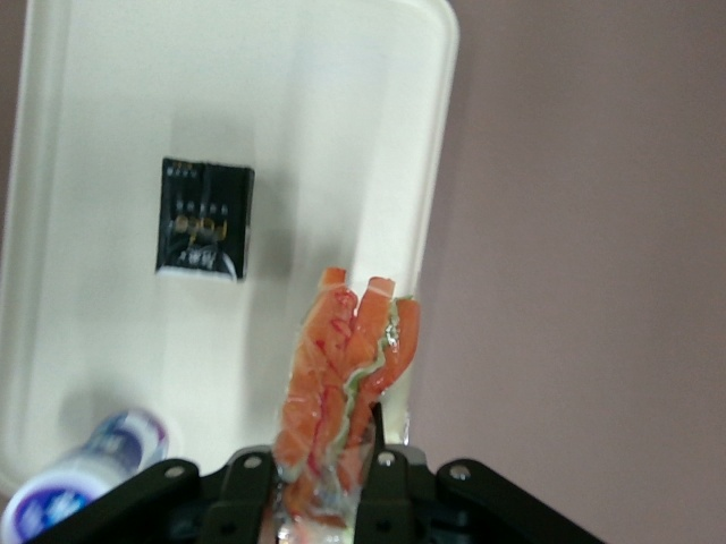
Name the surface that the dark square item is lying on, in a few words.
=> A white tray
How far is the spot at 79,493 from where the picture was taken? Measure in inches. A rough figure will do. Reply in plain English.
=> It's about 9 inches away.
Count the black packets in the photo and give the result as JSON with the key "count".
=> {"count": 1}
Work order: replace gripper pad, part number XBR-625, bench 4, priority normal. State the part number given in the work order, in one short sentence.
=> The part number is XBR-625.
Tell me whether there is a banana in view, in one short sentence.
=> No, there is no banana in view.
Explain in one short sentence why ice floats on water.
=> Ice floats because it is less dense than liquid water.
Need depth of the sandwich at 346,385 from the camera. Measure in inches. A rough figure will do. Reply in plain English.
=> I'd say 5 inches.
